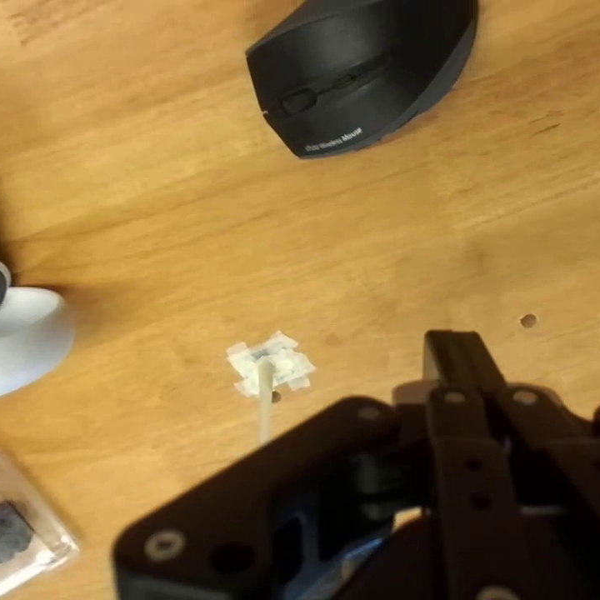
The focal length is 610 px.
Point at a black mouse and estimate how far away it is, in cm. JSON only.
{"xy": [357, 63], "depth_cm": 24.6}
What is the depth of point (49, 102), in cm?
28.2
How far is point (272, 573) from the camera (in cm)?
8.8
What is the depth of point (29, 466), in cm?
39.9
